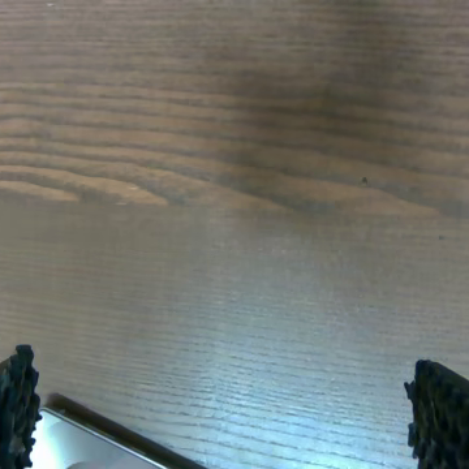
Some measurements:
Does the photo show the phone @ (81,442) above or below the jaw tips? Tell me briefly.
In the photo, the phone @ (81,442) is below the jaw tips.
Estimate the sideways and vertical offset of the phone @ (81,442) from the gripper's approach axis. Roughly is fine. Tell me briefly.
Move 9 cm left and 16 cm down.
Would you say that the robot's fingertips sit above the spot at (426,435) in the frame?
Yes.
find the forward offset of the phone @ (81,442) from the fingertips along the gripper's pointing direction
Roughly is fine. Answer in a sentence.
Ignoring sideways offset, the phone @ (81,442) is ahead of the fingertips along the approach axis by 11 cm.
